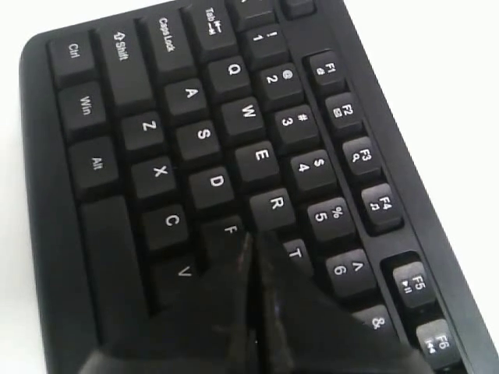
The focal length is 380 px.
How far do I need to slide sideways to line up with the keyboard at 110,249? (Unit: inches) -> 2.0 inches left
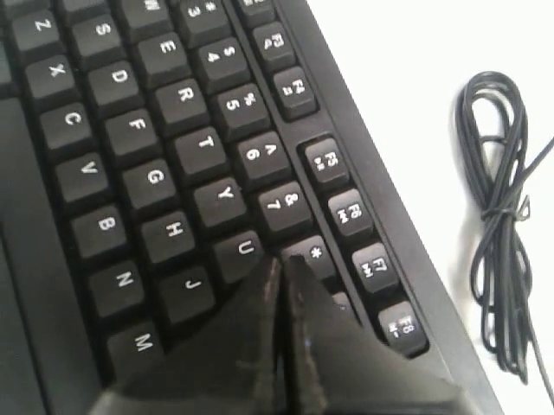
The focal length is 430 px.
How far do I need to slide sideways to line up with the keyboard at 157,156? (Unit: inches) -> 1.6 inches left
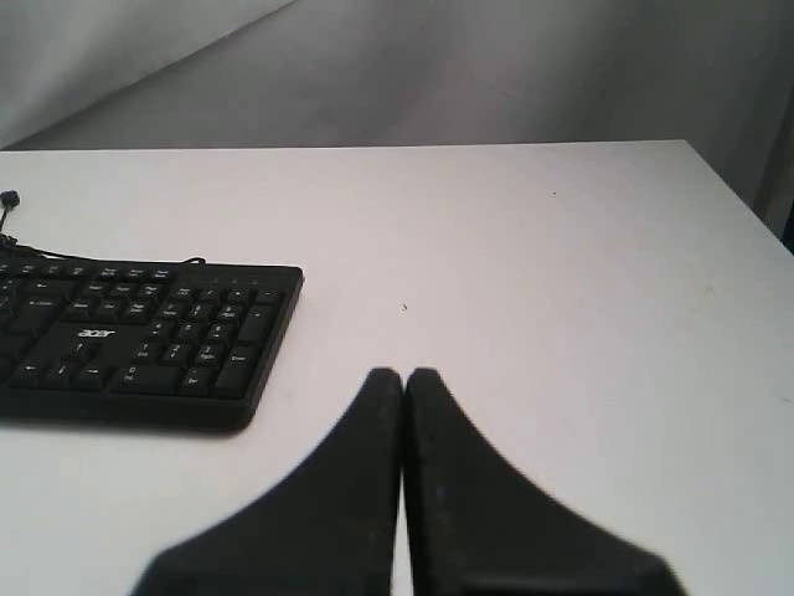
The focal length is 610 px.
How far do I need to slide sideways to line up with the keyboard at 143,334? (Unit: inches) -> 6.1 inches left
